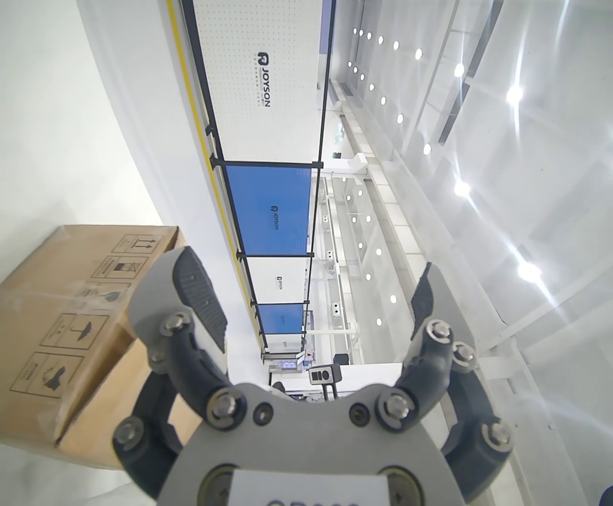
The z-distance from the camera to pixel (502, 484) is 5.11 m.
Of the two, pixel (255, 45) and pixel (534, 250), the farther is pixel (534, 250).
Pixel (287, 313) appears at a camera distance of 4.69 m.
Pixel (523, 225) sits 6.19 m from the camera.
Between pixel (450, 24) and pixel (199, 211), the more distant from the lens is pixel (450, 24).
